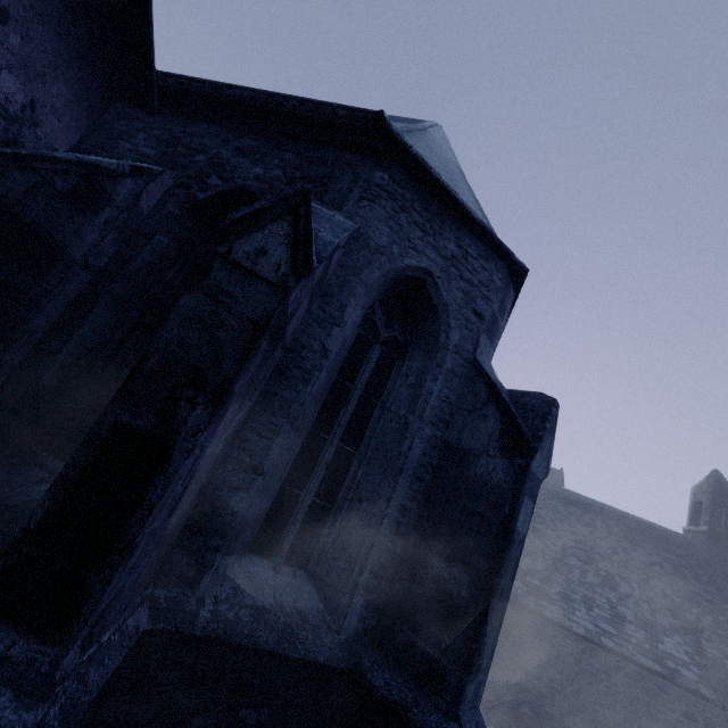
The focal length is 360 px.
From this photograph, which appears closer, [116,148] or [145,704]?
[145,704]

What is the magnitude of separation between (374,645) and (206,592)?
174cm

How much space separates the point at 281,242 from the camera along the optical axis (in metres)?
2.34

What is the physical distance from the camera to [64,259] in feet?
12.6

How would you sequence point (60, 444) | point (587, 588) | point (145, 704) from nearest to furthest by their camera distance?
point (145, 704)
point (60, 444)
point (587, 588)

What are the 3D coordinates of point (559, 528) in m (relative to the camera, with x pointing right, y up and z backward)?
(9.57, -8.06, -17.86)

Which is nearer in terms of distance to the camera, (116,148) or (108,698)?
(108,698)

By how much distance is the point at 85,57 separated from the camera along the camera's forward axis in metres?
4.39

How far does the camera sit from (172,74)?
484cm

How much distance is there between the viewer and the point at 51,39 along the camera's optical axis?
3834 millimetres

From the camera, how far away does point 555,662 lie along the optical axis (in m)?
13.0

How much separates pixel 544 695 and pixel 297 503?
597 inches

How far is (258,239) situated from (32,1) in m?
3.75

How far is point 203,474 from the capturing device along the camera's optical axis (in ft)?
8.69

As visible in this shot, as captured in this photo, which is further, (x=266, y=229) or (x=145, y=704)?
(x=145, y=704)

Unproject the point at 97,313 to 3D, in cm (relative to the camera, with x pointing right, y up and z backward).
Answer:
(-290, 55, -396)

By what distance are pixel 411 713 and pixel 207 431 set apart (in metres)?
2.98

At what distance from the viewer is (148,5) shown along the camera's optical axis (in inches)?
146

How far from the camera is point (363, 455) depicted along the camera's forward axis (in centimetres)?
424

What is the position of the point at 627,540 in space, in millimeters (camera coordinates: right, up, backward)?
(13044, -8762, -18031)

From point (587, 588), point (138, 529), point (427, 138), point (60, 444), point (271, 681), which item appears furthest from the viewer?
point (587, 588)

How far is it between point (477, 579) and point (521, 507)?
2.65 ft

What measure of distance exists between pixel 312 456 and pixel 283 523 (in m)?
0.73
